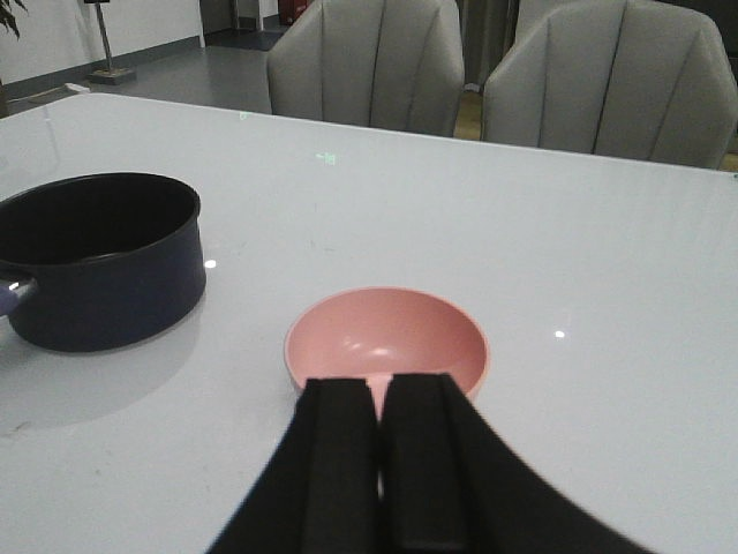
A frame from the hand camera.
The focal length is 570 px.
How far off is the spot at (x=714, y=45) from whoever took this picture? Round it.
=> 1.06 meters.
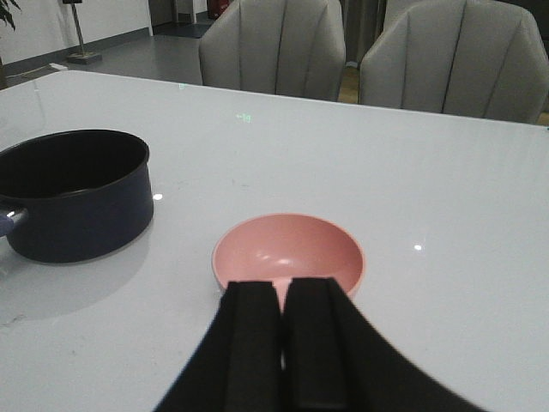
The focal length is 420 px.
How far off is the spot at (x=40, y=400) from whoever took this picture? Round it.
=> 0.32 meters.
